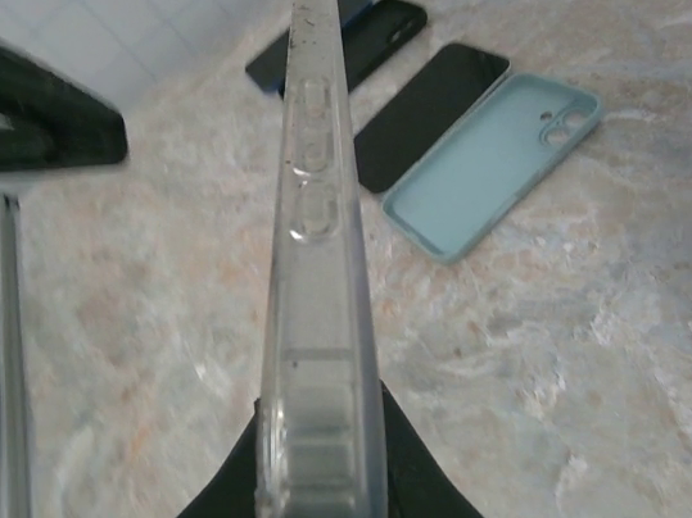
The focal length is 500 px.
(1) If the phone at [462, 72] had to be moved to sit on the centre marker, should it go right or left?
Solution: left
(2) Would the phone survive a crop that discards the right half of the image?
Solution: no
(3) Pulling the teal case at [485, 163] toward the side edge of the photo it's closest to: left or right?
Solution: right
